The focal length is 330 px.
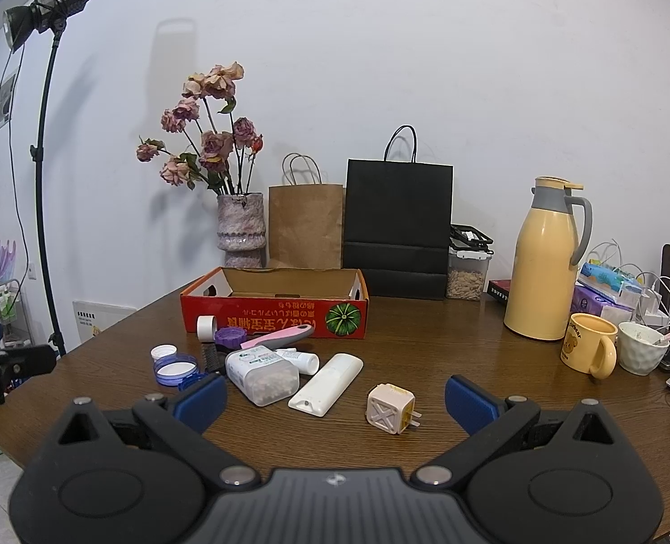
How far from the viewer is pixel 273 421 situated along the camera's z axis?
1.122 ft

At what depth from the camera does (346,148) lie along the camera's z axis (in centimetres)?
86.1

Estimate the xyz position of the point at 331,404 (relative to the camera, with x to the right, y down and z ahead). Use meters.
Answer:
(-0.005, 0.155, 0.370)

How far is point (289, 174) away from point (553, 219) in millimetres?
671

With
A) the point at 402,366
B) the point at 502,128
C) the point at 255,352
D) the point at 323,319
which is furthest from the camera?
the point at 502,128

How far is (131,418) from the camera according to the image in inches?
2.91

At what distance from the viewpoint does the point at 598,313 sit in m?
0.516

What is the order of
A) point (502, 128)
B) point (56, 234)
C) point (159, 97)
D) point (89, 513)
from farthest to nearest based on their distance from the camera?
point (56, 234)
point (159, 97)
point (502, 128)
point (89, 513)

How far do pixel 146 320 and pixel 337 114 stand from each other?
27.40 inches

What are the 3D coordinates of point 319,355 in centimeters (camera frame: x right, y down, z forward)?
(-2.3, 12.7, 50.1)

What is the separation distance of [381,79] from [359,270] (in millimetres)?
534

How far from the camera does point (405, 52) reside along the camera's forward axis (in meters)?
0.771

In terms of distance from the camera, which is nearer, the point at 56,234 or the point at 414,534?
the point at 414,534

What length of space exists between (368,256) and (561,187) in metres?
0.469

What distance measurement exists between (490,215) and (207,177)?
76.3 centimetres

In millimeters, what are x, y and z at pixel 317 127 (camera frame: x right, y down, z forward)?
(-49, -400, 859)

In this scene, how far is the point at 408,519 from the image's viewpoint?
4.1cm

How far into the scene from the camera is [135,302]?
3.569ft

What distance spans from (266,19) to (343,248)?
76.1 centimetres

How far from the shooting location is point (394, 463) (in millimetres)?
280

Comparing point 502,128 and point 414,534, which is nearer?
point 414,534

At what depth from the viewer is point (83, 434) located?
0.208 feet

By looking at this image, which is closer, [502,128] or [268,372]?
[268,372]
